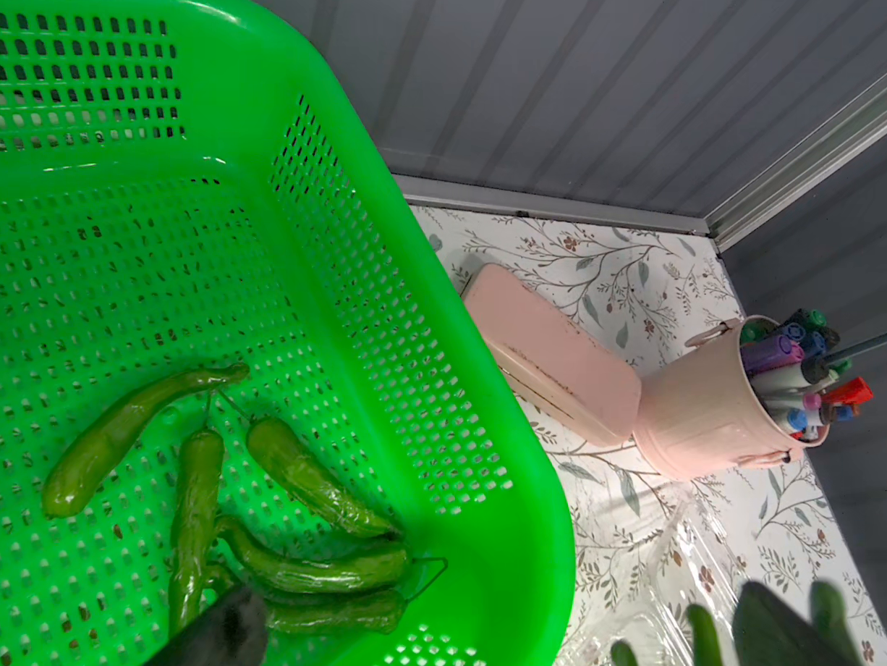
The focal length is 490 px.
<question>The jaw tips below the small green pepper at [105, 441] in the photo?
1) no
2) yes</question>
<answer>2</answer>
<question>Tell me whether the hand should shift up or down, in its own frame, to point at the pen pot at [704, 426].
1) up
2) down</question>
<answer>2</answer>
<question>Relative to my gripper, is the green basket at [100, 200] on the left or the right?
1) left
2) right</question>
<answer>1</answer>
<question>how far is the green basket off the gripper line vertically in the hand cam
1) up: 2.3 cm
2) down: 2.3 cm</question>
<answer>1</answer>
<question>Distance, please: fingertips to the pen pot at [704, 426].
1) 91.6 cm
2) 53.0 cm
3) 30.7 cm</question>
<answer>3</answer>
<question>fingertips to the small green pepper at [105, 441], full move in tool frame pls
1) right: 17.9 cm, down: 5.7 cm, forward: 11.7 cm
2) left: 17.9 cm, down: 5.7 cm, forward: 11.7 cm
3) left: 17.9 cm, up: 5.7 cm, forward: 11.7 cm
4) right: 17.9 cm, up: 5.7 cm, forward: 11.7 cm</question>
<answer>2</answer>
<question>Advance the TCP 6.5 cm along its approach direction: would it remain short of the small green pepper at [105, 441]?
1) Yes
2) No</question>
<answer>1</answer>
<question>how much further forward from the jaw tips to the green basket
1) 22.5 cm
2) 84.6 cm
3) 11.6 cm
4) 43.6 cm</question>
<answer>1</answer>
